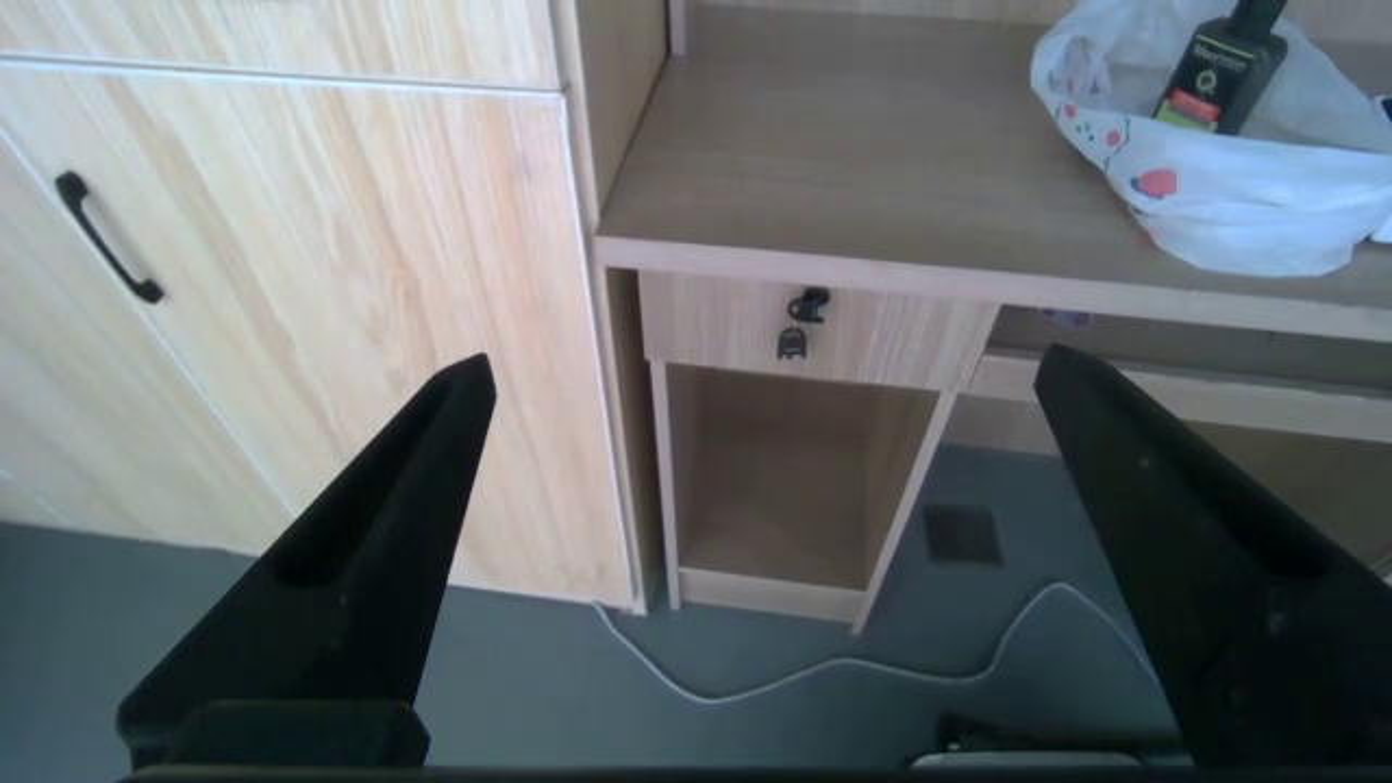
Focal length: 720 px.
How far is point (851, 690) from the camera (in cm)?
104.4
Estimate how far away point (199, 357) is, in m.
0.765
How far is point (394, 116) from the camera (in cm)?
50.2
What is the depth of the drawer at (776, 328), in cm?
61.4
